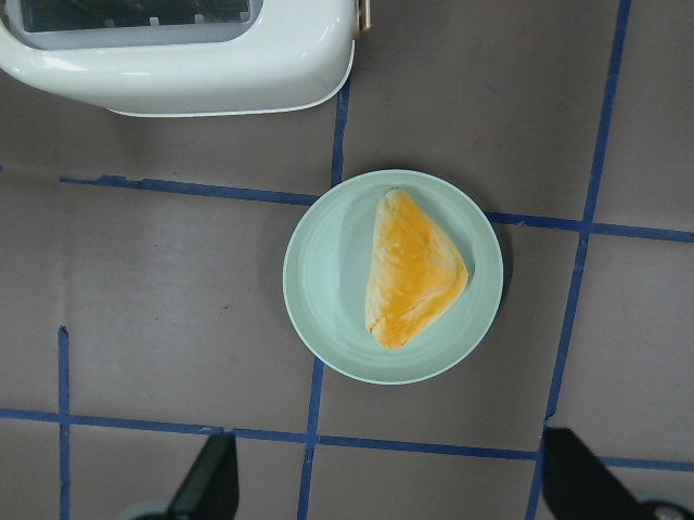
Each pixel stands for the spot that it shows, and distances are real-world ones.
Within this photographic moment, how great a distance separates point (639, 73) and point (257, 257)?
0.379 meters

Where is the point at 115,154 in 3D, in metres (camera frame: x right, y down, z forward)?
(-0.207, -0.096, 0.447)

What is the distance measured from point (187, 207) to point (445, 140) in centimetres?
24.0

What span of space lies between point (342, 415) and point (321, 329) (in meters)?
0.094

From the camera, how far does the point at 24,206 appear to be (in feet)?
1.489

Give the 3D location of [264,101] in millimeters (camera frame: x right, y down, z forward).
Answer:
(-63, -120, 375)

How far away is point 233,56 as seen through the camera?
0.928ft

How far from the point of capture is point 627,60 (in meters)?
0.442

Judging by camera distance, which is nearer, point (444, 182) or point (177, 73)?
point (177, 73)

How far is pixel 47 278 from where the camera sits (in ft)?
1.525

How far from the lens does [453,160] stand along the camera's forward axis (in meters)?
0.454

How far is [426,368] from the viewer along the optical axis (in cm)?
47.2

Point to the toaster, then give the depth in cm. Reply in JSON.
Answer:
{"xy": [218, 64], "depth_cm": 28.4}

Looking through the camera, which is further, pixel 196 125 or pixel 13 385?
pixel 13 385

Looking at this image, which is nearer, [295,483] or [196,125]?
[196,125]

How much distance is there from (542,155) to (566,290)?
5.12 inches

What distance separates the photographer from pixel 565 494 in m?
0.131

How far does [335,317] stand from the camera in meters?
0.471
